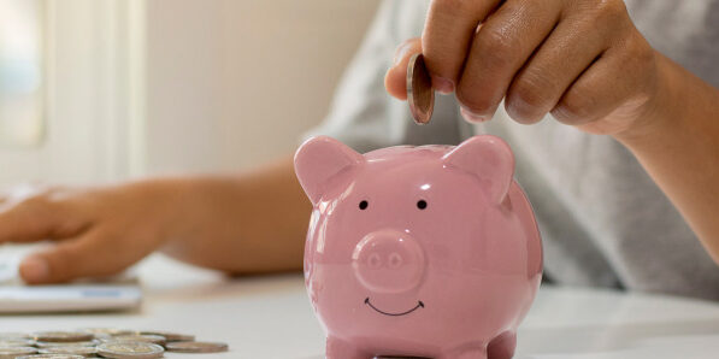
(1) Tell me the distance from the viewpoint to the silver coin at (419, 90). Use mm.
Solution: Roughly 507mm
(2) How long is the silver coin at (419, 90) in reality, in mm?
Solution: Roughly 25mm
